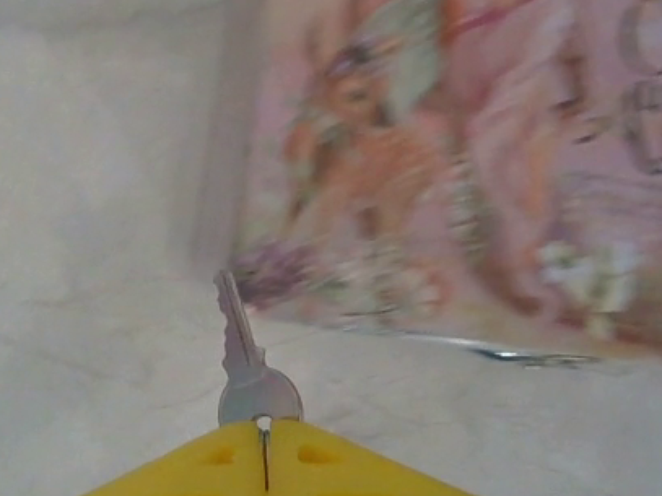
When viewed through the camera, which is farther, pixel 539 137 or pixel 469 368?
pixel 469 368

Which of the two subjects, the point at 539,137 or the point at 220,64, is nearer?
the point at 539,137

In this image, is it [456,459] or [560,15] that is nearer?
[560,15]

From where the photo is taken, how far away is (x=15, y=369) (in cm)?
23.2

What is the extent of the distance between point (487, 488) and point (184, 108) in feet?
0.71

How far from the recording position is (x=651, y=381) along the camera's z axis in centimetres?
33.6

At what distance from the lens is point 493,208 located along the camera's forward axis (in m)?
0.20

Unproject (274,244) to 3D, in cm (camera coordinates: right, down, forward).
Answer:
(-1.6, -0.1, 17.6)

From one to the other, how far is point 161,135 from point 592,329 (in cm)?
17.0

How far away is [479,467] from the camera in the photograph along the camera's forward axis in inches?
11.93

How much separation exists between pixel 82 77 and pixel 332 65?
0.371ft

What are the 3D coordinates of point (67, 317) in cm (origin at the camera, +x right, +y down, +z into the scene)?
(-10.1, 2.7, 23.8)

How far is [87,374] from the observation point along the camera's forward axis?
241 mm

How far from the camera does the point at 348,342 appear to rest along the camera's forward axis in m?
0.28

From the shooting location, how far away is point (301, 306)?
0.587ft

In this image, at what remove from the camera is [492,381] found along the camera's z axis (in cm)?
30.4

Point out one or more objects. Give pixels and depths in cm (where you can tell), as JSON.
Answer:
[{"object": "pink tin", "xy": [518, 83], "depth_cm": 20.4}, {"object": "thin silvery key", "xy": [246, 379]}]

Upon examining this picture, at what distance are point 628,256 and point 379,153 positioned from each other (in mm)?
95
